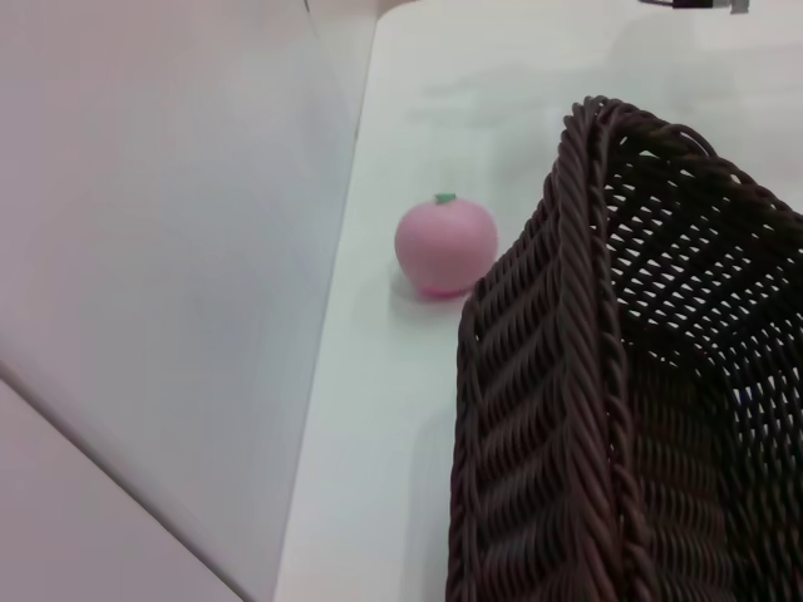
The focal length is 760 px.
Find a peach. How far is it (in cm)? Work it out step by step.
Position in the image: (444, 248)
Edges: (402, 270), (495, 223)
Apparent size = √((495 − 402)² + (270 − 223)²) = 104 px
Actual size ≈ 6.4 cm
Depth = focal length × actual size / apparent size = 760 × 6.4 / 104 = 46.8 cm
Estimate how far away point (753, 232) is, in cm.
31.7
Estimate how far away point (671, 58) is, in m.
0.59
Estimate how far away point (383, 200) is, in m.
0.58
